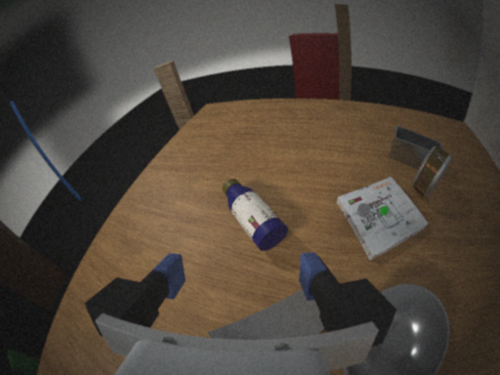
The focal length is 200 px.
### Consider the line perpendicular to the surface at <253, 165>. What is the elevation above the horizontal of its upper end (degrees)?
90

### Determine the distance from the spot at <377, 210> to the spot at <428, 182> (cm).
10

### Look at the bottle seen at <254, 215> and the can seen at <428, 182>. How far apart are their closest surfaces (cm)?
22

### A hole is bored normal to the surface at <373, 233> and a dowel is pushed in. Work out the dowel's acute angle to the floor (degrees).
90

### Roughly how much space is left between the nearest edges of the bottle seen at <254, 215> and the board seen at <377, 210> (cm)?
9

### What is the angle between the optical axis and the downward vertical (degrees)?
45

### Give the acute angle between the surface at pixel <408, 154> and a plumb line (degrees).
0

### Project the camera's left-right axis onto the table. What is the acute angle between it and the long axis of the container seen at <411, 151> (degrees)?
40

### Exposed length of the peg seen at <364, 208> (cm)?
1

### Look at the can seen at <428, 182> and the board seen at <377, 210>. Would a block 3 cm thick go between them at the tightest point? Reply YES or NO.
NO

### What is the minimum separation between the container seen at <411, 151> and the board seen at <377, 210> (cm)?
7

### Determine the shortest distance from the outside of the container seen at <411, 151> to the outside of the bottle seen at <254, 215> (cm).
26

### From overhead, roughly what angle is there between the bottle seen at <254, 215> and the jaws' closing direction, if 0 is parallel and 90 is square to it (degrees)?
59

